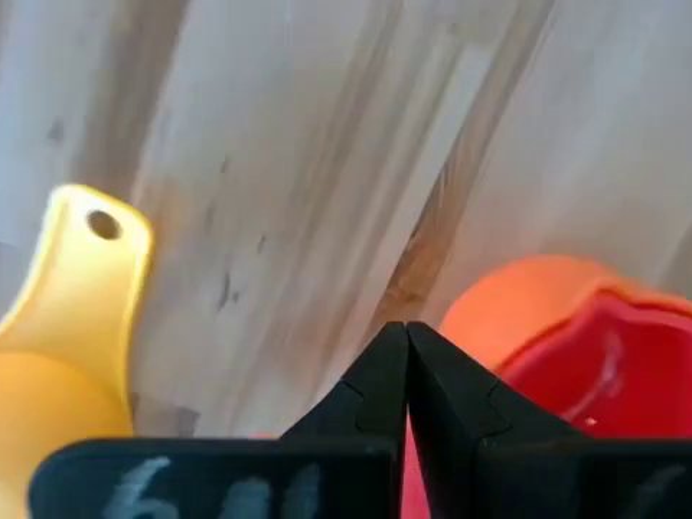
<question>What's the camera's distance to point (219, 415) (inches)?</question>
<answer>6.9 in</answer>
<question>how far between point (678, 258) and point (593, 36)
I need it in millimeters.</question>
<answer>86 mm</answer>
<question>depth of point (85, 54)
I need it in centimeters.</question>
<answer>13.7 cm</answer>
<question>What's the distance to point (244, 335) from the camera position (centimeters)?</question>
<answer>16.6 cm</answer>
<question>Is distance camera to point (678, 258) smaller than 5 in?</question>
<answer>no</answer>
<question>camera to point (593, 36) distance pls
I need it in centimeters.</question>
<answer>14.1 cm</answer>
